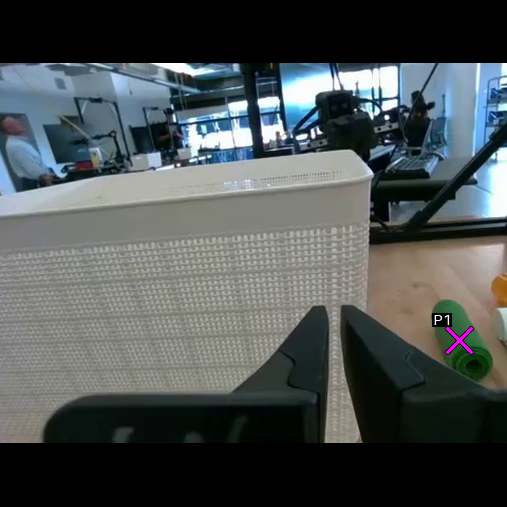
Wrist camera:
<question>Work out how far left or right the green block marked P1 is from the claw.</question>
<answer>right by 0.155 metres</answer>
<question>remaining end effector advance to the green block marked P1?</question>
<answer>0.204 metres</answer>
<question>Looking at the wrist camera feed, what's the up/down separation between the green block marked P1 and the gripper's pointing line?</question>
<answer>down by 0.145 metres</answer>
